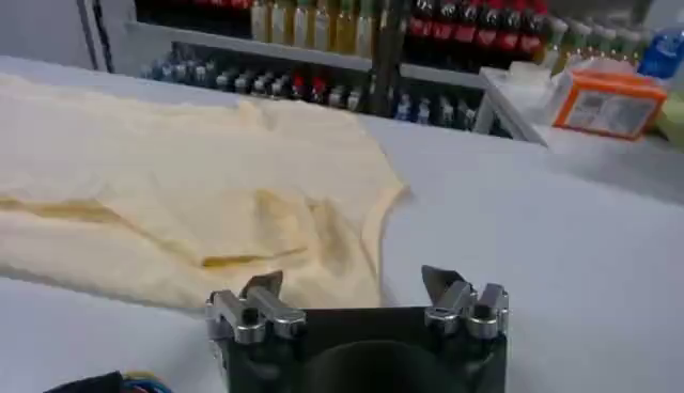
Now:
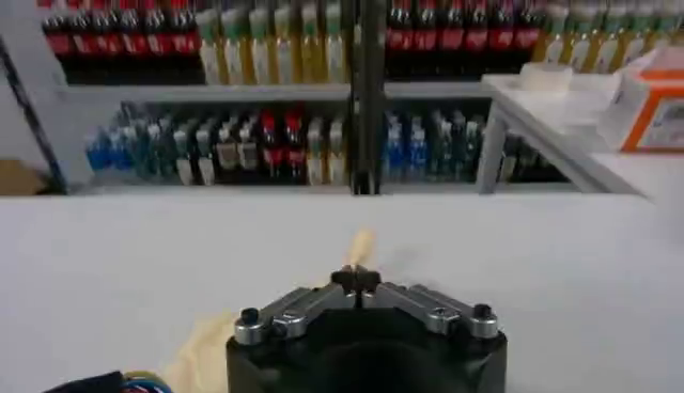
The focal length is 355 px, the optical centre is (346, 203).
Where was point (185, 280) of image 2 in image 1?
[244, 128]
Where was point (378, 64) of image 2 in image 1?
[398, 44]
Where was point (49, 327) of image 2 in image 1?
[172, 131]
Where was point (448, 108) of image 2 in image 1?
[454, 96]
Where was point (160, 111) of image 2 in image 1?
[207, 56]
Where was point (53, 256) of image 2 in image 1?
[166, 106]
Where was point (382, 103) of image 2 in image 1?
[396, 78]
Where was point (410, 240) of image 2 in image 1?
[381, 136]
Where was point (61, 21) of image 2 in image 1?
out of view
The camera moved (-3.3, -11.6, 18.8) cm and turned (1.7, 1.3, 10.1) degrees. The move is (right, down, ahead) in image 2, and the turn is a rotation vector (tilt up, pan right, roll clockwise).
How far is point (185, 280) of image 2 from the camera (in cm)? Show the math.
In image 1: (244, 128)
Lens distortion: small
Corrected for the turn = (244, 128) rotated by (-1.7, -1.3, -10.1) degrees = (225, 158)
Shift in y = 158 - 280 = -122 px
Pixels from centre = 158 - 203 = -45 px
Depth = (focal length * move down - pixels from centre * move ahead) / shift = (355 * (-11.6) - (-45) * 18.8) / (-122) = (-4118 - (-846)) / (-122) = -3272 / (-122) = 26.8 cm
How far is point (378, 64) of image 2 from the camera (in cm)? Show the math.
In image 1: (398, 44)
Lens distortion: small
Corrected for the turn = (398, 44) rotated by (-1.7, -1.3, -10.1) degrees = (362, 51)
Shift in x = 362 - 378 = -16 px
Pixels from centre = 362 - 346 = 16 px
Depth = (focal length * move right - pixels from centre * move ahead) / shift = (355 * (-3.3) - 16 * 18.8) / (-16) = (-1171.5 - 300.8) / (-16) = -1472.3 / (-16) = 92.0 cm
